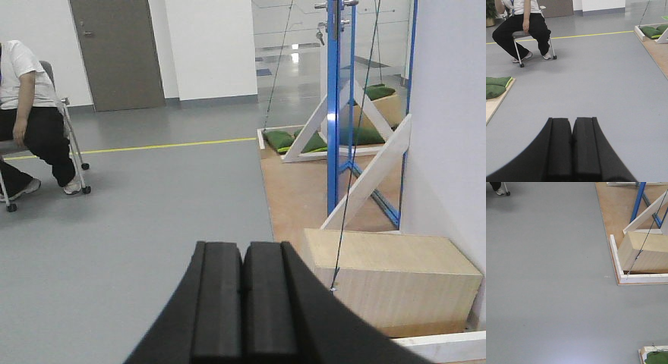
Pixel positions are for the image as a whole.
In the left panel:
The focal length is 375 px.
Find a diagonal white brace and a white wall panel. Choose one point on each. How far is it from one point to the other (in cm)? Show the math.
Diagonal white brace: pixel (368, 177), depth ≈ 158.8 cm
White wall panel: pixel (448, 115), depth ≈ 122.6 cm
Difference in the image plane ≈ 25.2 cm
Depth difference = 158.8 − 122.6 = 36.2 cm
Total distance = √(difference in the image plane² + depth difference²) = √(25.2² + 36.2²) = 44.1 cm
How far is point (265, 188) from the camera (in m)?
2.36
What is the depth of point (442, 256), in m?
1.16
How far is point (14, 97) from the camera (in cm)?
241.0
